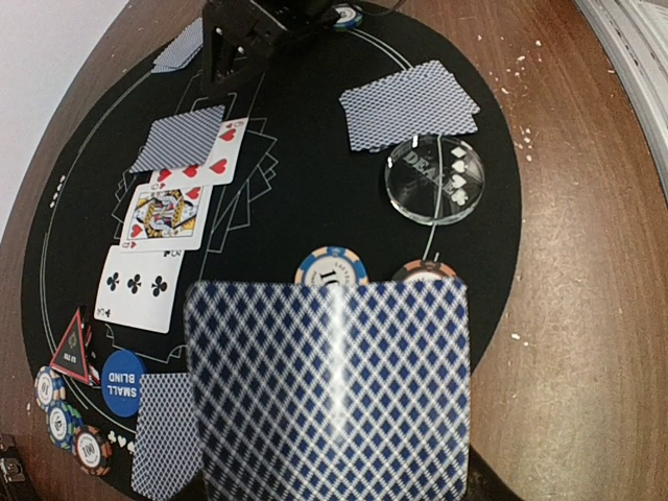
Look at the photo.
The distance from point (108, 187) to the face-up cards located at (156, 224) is 0.095 metres.
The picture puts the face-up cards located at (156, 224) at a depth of 0.242 metres.
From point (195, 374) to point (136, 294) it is 0.211 metres.
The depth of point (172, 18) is 0.374 metres.
